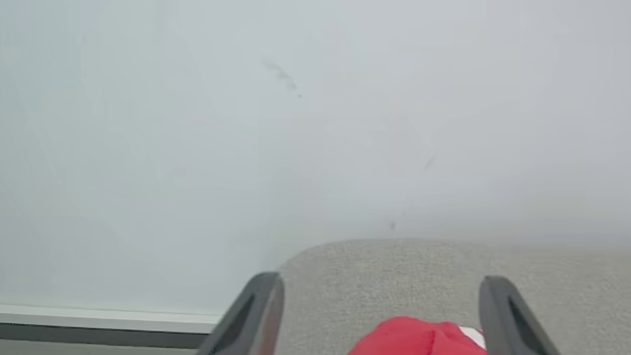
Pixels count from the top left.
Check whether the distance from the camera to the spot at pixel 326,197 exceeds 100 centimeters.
No.
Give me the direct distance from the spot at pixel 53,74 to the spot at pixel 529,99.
44.5 centimeters.
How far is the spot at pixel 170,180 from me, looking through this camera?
57.3 centimeters.
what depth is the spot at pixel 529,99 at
46.7 centimeters.
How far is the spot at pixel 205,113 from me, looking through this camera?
52.4 centimeters.
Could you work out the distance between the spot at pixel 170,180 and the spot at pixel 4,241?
24.3 centimeters.
